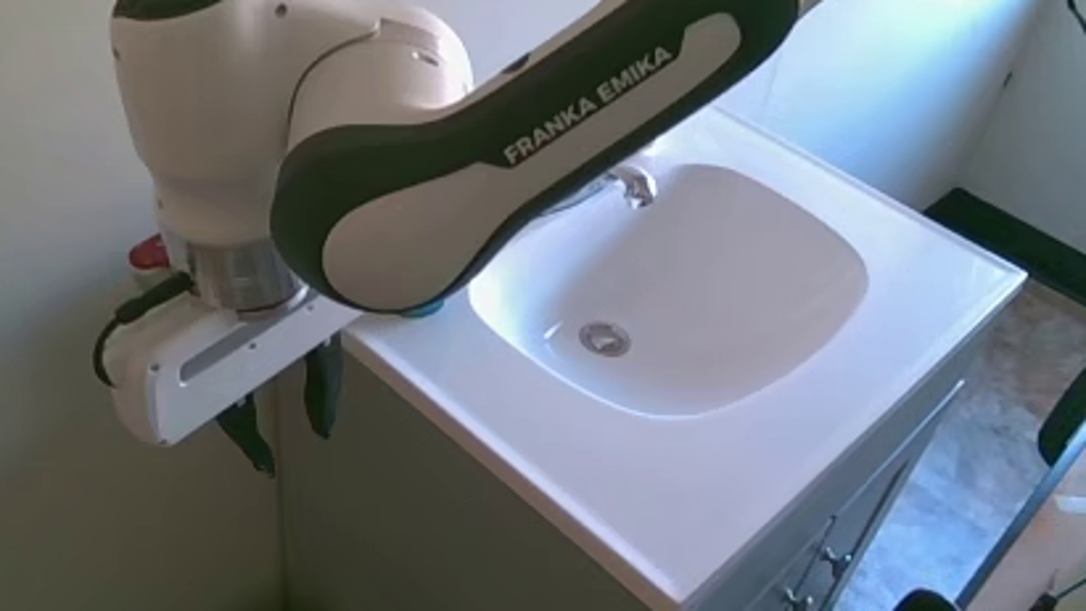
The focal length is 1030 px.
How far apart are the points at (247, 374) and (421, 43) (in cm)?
23.5
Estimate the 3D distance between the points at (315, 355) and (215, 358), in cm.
9.0
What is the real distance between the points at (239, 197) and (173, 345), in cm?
9.9
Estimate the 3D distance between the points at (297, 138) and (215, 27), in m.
0.061
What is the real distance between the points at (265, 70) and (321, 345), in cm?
22.8
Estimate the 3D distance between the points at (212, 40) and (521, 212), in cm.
16.4
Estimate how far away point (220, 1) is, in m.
0.473
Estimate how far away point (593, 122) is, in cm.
44.5
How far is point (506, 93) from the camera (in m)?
0.438
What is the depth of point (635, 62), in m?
0.431
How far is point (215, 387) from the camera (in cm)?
61.8
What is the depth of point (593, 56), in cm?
42.9
